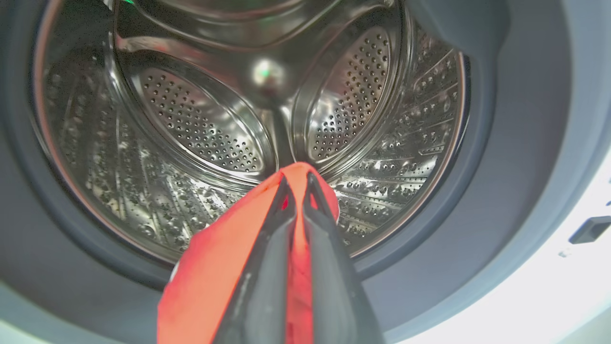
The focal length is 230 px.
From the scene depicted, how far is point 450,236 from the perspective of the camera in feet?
0.630

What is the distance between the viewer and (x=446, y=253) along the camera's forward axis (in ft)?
0.627

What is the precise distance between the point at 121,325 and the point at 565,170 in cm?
28.7

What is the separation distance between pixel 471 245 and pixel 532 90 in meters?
0.115

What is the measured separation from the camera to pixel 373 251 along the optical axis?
0.850 feet

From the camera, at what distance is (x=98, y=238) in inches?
7.30

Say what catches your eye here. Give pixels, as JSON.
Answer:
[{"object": "perforated steel drum", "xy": [200, 120]}]

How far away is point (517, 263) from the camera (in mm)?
144

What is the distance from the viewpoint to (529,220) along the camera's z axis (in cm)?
12.9

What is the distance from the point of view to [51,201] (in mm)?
147

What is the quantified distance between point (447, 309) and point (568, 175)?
0.126 metres

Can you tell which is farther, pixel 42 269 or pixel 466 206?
pixel 466 206

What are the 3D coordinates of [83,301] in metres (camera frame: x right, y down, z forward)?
(-0.149, 0.092, 0.151)

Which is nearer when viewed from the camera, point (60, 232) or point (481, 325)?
point (60, 232)

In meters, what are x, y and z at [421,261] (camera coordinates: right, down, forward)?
(0.104, 0.086, 0.209)

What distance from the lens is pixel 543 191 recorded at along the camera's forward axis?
0.119m

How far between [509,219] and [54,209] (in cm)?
29.2

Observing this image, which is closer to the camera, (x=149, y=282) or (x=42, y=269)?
(x=42, y=269)
